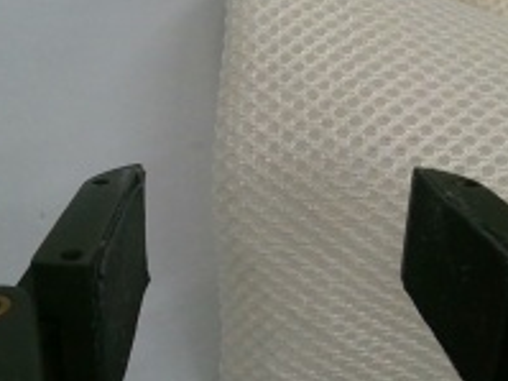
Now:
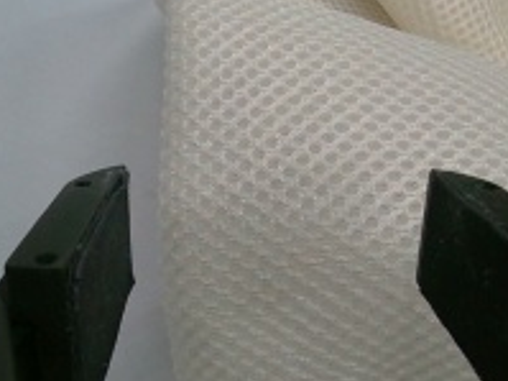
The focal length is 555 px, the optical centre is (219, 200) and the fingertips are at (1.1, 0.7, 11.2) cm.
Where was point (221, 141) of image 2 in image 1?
[277, 102]
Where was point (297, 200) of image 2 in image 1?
[338, 167]
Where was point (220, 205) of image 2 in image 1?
[275, 162]
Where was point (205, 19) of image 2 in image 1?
out of view
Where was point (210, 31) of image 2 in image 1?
out of view
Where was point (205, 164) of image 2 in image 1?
[261, 123]
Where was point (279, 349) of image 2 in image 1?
[318, 300]
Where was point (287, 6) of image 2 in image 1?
out of view
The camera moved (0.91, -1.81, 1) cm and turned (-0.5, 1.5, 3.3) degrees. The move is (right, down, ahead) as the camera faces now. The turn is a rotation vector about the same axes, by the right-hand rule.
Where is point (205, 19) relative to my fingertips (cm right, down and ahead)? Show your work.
Same point in image 1: out of view, so can't triangulate
Estimated depth ≈ 16.0 cm
Right of the camera = (x − centre x) × depth ÷ focal length = (205 − 219) × 16.0 ÷ 555 = -0.4 cm
Down from the camera = (y − centre y) × depth ÷ focal length = (19 − 200) × 16.0 ÷ 555 = -5.2 cm
From the fingertips = (right, down, depth) − fingertips = (-0.4, -5.2, 16.0) − (1.1, 0.7, 11.2) = (-1.5, -5.9, 4.8) cm
Between the fingers? no
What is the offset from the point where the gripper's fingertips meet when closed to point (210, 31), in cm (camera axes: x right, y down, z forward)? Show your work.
Same point in image 1: out of view, so can't triangulate
Estimated depth ≈ 15.8 cm
Right of the camera = (x − centre x) × depth ÷ focal length = (210 − 219) × 15.8 ÷ 555 = -0.3 cm
Down from the camera = (y − centre y) × depth ÷ focal length = (31 − 200) × 15.8 ÷ 555 = -4.8 cm
From the fingertips = (right, down, depth) − fingertips = (-0.3, -4.8, 15.8) − (1.1, 0.7, 11.2) = (-1.4, -5.5, 4.6) cm
Between the fingers? no
